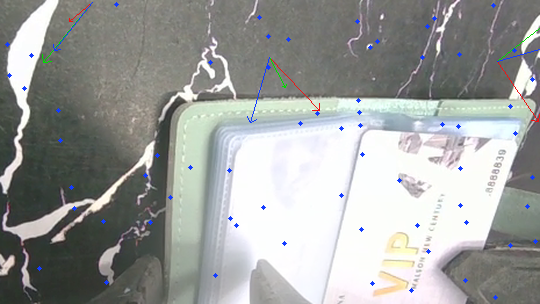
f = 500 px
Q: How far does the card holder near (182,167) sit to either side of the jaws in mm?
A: About 5 millimetres to the left, I think.
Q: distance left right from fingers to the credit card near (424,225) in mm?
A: Close to 77 millimetres to the right.
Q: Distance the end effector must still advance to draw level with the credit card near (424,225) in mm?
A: 24 millimetres.
